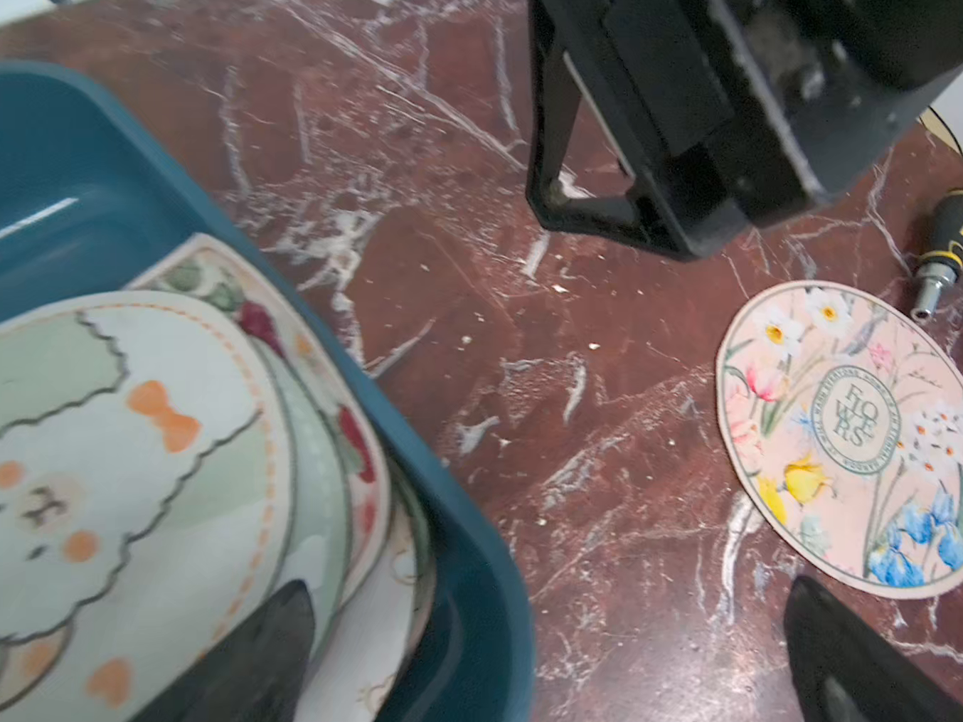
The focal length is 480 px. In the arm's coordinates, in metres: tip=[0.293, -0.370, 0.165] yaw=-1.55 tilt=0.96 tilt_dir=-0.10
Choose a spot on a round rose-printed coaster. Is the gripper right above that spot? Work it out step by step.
Round rose-printed coaster: pixel (859, 442)
Going straight down, the gripper lands at: (509, 594)
Error right in the image: about 0.213 m
Error up in the image: about 0.074 m
Image right, in the arm's axes = (cos(yaw), sin(yaw)) = (cos(-1.55), sin(-1.55)) = (0.021, -1.000)
Image up, in the arm's axes = (-sin(yaw), cos(yaw)) = (1.000, 0.021)
Move = error right * image right + error up * image up = 0.213 * (0.021, -1.000) + 0.074 * (1.000, 0.021) = (0.078, -0.211) m
New position = tip + move = (0.293, -0.370) + (0.078, -0.211) = (0.371, -0.581) m
Length of the move = sqrt(0.078^2 + (-0.211)^2) = 0.225 m
Lined up (within 0.02 m)? 0.225 >= 0.02, so no
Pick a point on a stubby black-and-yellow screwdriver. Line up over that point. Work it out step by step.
Stubby black-and-yellow screwdriver: pixel (959, 214)
Going straight down, the gripper lands at: (509, 594)
Error right in the image: about 0.318 m
Error up in the image: about 0.223 m
Image right, in the arm's axes = (cos(yaw), sin(yaw)) = (cos(-1.55), sin(-1.55)) = (0.021, -1.000)
Image up, in the arm's axes = (-sin(yaw), cos(yaw)) = (1.000, 0.021)
Move = error right * image right + error up * image up = 0.318 * (0.021, -1.000) + 0.223 * (1.000, 0.021) = (0.230, -0.313) m
New position = tip + move = (0.293, -0.370) + (0.230, -0.313) = (0.523, -0.683) m
Length of the move = sqrt(0.230^2 + (-0.313)^2) = 0.388 m
Already lined up (within 0.02 m)? 0.388 >= 0.02, so no
